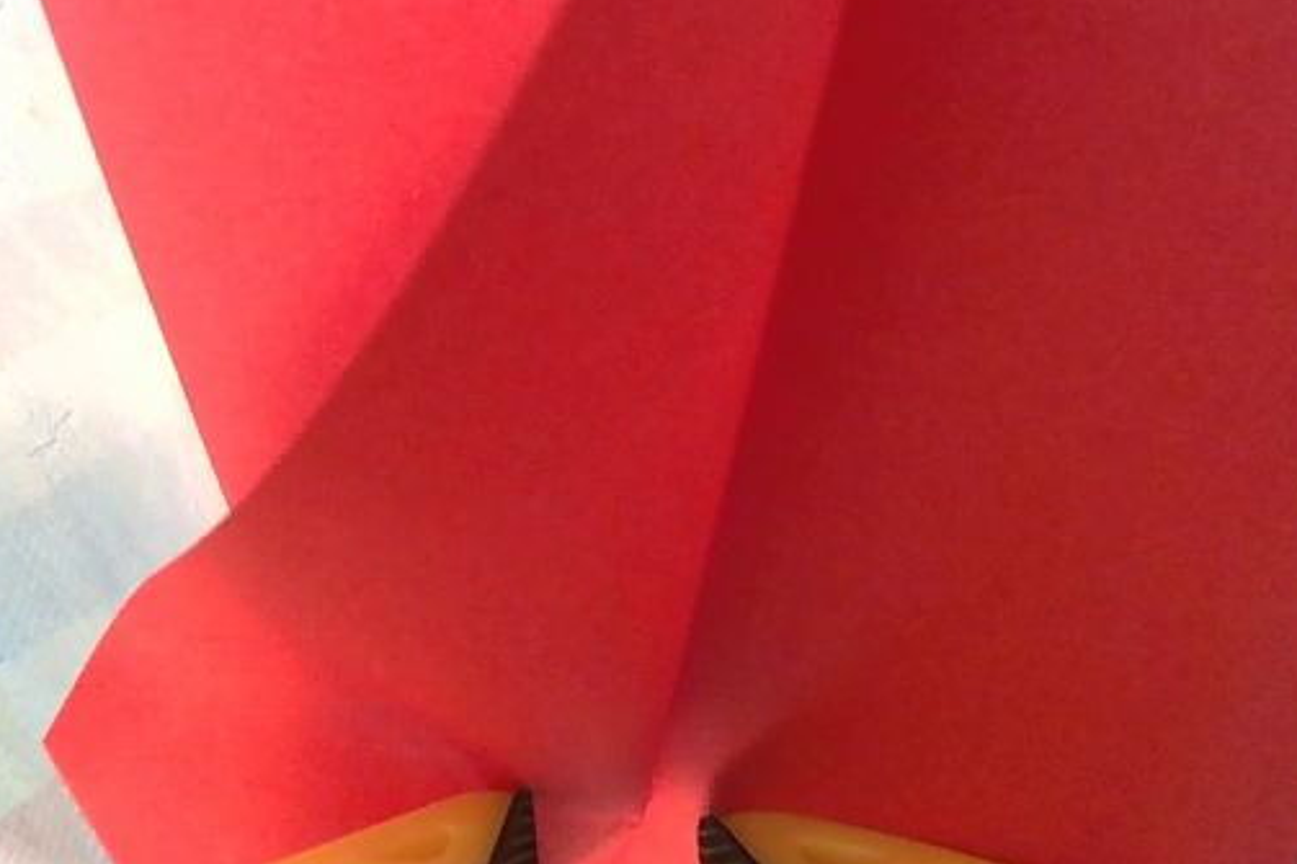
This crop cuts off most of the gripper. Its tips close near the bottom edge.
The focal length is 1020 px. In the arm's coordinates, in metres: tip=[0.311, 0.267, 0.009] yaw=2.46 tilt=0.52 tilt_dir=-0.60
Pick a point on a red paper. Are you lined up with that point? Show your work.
Red paper: at (805, 323)
Spot straight below the gripper: (638, 836)
Error right in the image ≈ 0.012 m
Error up in the image ≈ 0.052 m
Image right, in the arm's axes = (cos(yaw), sin(yaw)) = (cos(2.46), sin(2.46)) = (-0.777, 0.630)
Image up, in the arm's axes = (-sin(yaw), cos(yaw)) = (-0.630, -0.777)
Move = error right * image right + error up * image up = 0.012 * (-0.777, 0.630) + 0.052 * (-0.630, -0.777) = (-0.042, -0.033) m
Target = tip + move = (0.311, 0.267) + (-0.042, -0.033) = (0.269, 0.234) m
Distance to move = sqrt((-0.042)^2 + (-0.033)^2) = 0.053 m
Lined up (within 0.02 m)? 0.053 >= 0.02, so no
